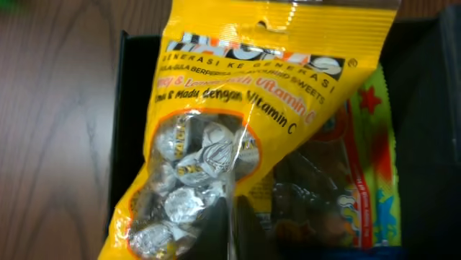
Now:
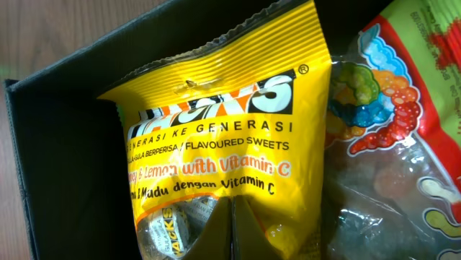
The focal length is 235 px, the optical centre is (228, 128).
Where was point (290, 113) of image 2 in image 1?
moved
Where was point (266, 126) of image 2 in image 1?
moved
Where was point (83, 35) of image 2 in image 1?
[133, 13]
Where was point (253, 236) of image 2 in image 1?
on the gripper
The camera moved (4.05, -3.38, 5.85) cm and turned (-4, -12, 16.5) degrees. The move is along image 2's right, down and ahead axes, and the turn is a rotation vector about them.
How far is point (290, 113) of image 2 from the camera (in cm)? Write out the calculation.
Same point in image 1: it moved, so can't triangulate
Depth by eye ≈ 8.7 cm
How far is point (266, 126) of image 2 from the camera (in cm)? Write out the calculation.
Same point in image 1: it moved, so can't triangulate
Depth by eye ≈ 8.9 cm
